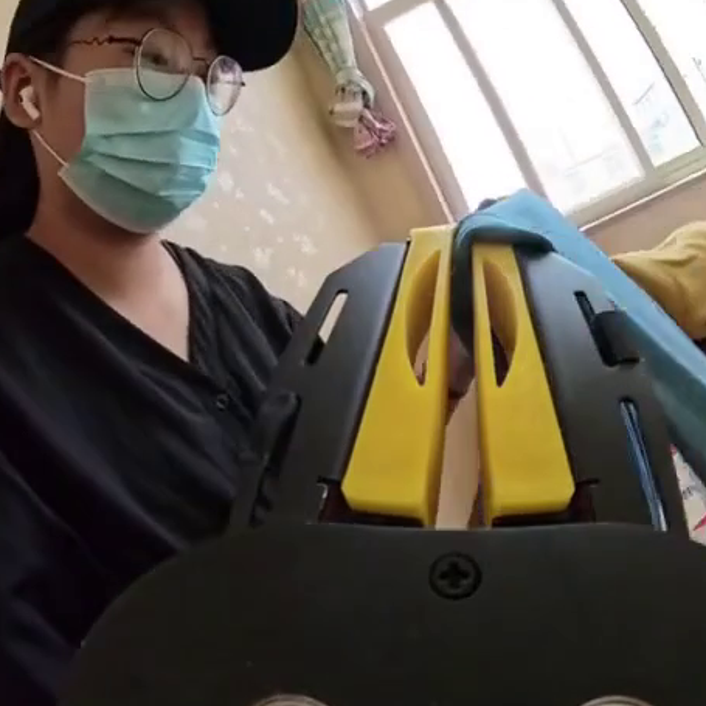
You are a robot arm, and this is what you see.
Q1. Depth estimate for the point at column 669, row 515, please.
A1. 5.4 centimeters

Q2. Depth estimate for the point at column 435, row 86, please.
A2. 163.5 centimeters

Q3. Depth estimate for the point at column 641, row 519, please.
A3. 5.4 centimeters

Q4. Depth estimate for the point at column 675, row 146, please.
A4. 124.6 centimeters

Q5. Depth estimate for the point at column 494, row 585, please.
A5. 4.9 centimeters

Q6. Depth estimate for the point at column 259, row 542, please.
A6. 5.9 centimeters

